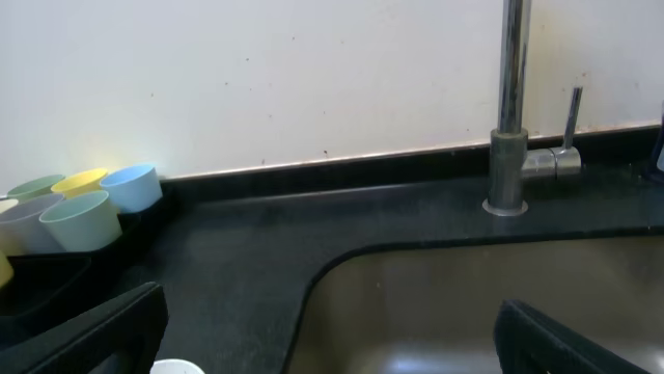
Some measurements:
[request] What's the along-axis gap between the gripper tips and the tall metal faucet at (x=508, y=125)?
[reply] around 279mm
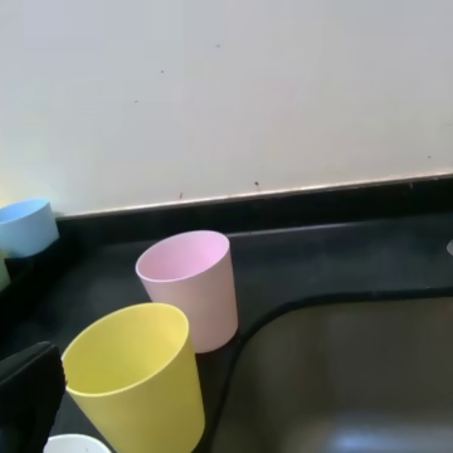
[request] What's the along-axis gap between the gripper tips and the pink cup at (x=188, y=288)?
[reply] around 174mm
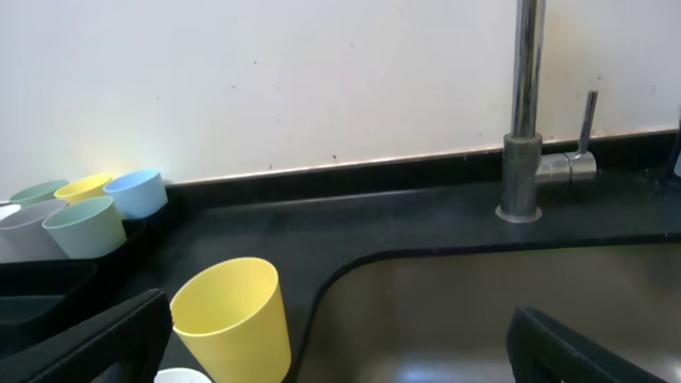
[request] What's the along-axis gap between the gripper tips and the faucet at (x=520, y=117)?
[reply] around 281mm
